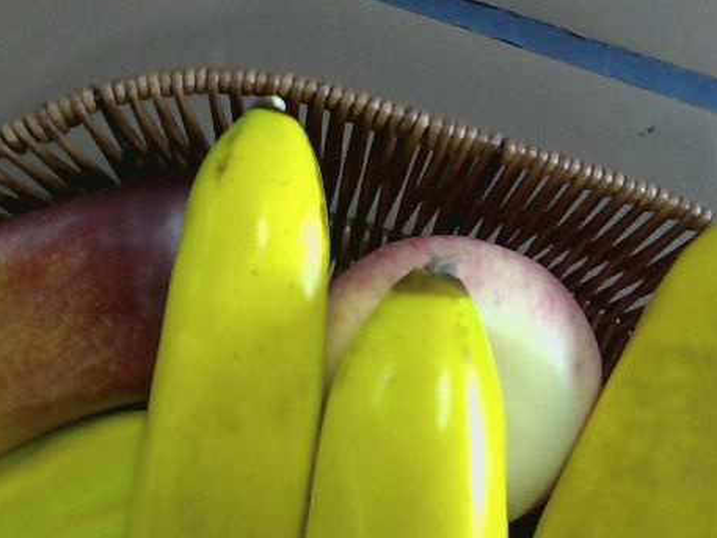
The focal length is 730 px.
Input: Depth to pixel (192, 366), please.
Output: 15 cm
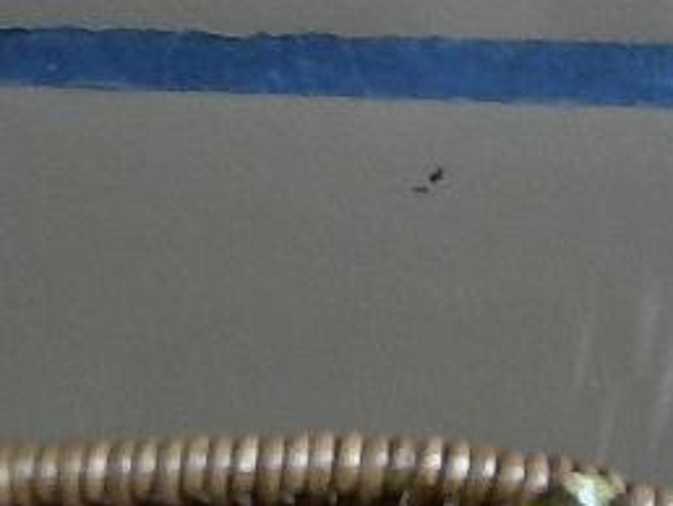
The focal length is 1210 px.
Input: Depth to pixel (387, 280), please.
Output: 19 cm
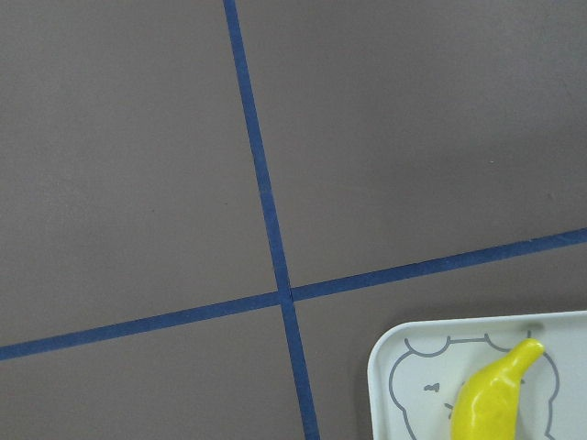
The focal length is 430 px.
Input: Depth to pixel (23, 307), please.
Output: 32 cm
